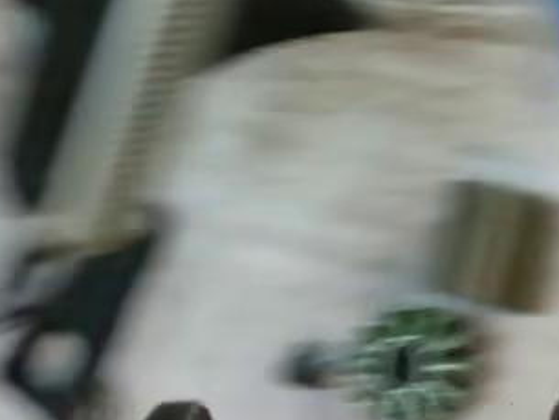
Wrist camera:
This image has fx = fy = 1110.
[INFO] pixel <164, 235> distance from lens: 18.1 in
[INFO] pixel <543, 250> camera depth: 15.4 in
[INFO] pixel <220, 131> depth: 18.1 in
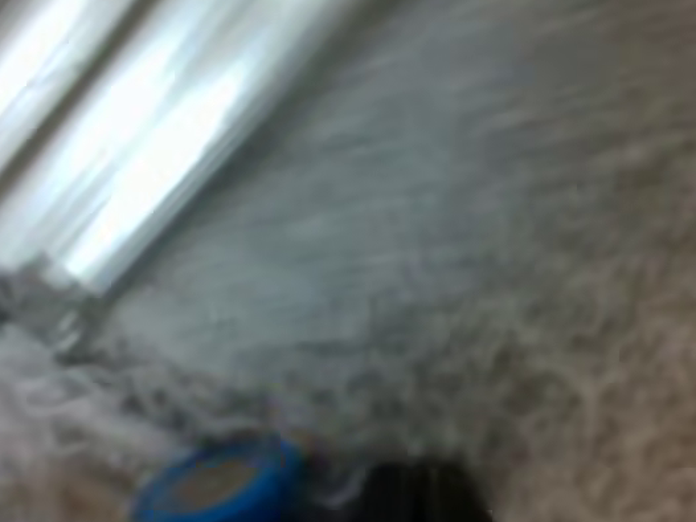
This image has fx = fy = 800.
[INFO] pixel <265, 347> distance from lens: 4.3 in
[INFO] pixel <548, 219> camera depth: 4.1 in
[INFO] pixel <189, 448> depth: 4.4 in
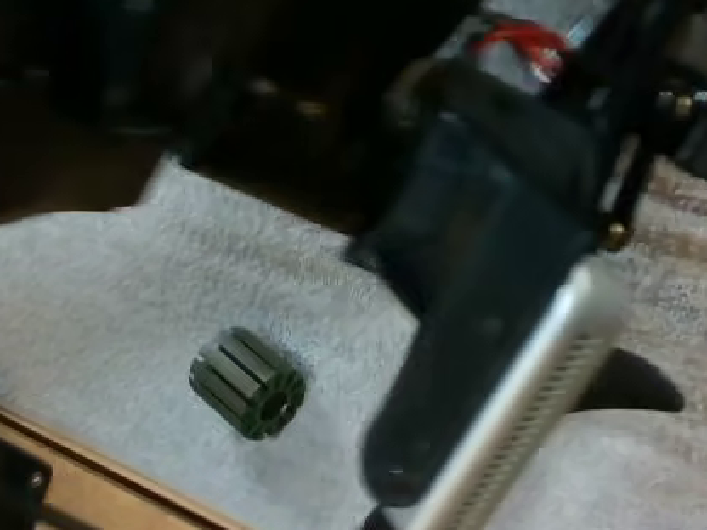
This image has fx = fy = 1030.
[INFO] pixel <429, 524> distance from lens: 9.5 in
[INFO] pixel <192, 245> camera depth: 22.0 in
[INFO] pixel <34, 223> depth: 24.8 in
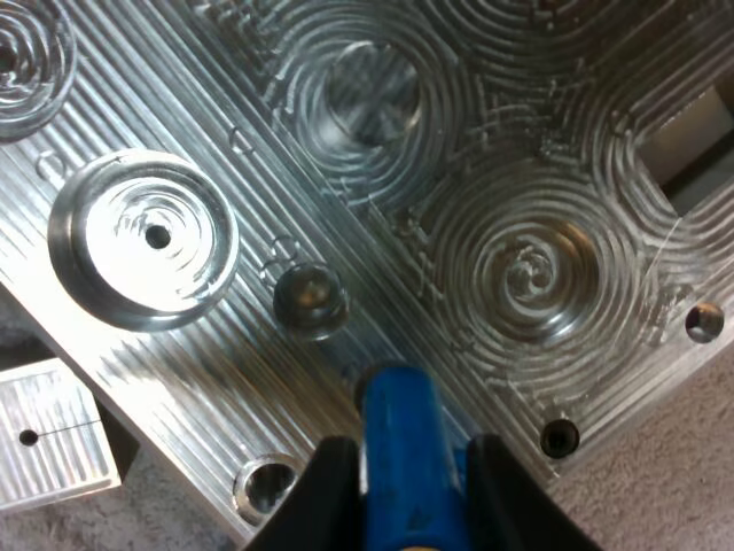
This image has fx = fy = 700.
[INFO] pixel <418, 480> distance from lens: 4.0 in
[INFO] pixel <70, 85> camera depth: 5.9 in
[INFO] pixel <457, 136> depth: 6.4 in
